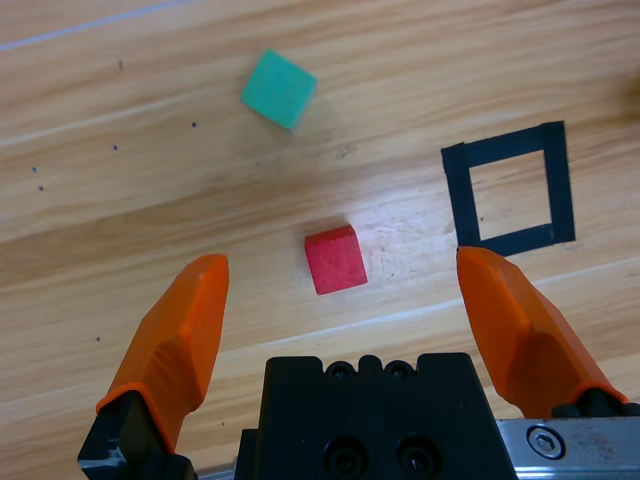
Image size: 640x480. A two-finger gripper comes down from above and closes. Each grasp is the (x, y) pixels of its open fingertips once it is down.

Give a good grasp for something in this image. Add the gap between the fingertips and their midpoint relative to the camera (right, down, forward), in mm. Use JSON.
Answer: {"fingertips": [[297, 264], [371, 246]], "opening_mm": 62, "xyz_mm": [13, 10, 325]}

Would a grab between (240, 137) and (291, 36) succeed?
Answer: Yes

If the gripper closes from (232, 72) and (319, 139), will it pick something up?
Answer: Yes

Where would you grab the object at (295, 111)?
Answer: [[245, 75], [317, 118]]

